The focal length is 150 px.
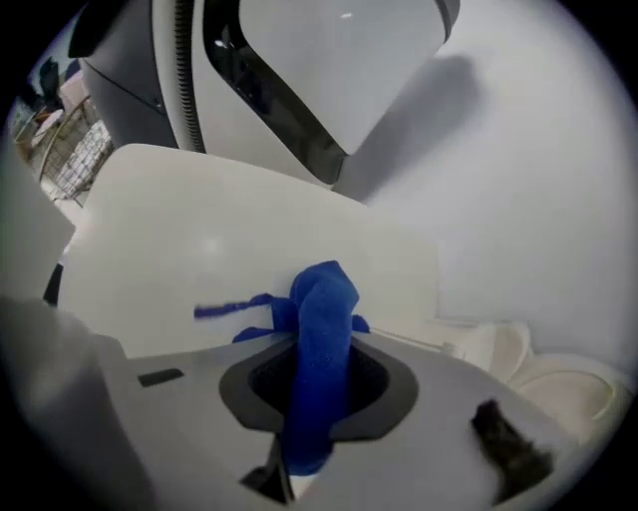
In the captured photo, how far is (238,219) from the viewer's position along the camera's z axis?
11.0cm

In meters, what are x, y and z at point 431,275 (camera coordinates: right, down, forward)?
(0.162, 0.031, 0.191)

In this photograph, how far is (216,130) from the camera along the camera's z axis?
17.1 centimetres

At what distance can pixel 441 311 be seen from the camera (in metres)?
0.17

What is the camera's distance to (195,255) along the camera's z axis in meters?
0.09

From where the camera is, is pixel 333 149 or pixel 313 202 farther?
pixel 333 149

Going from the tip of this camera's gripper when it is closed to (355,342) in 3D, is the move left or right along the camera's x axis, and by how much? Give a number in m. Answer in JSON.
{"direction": "right", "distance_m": 0.029}

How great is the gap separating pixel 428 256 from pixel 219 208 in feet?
0.85

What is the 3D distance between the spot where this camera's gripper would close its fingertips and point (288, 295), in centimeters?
2.9

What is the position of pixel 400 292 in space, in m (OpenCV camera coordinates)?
(0.092, 0.044, 0.159)

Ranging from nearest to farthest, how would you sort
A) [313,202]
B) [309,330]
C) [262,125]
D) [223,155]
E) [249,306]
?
1. [309,330]
2. [249,306]
3. [313,202]
4. [262,125]
5. [223,155]

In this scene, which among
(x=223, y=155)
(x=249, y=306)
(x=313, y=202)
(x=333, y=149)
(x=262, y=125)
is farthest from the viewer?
(x=333, y=149)

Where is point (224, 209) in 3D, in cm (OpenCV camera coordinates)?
(-7.7, -3.7, 10.6)

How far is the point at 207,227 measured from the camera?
99mm

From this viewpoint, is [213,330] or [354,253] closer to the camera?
[213,330]

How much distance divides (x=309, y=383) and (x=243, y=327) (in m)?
0.06

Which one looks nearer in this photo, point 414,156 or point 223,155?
point 223,155

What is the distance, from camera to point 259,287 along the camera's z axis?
10.7 centimetres

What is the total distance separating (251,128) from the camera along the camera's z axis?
17.9 cm

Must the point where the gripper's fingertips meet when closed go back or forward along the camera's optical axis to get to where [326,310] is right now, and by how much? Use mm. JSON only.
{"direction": "back", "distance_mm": 22}

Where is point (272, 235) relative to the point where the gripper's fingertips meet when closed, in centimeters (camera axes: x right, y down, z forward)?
(-3.2, -6.9, 1.2)

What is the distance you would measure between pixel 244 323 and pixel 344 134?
32.0cm

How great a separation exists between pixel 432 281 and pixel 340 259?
0.16 m

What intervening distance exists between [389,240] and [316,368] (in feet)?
0.49

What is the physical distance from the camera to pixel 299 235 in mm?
127

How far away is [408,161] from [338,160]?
0.17 meters

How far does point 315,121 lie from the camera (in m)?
0.19
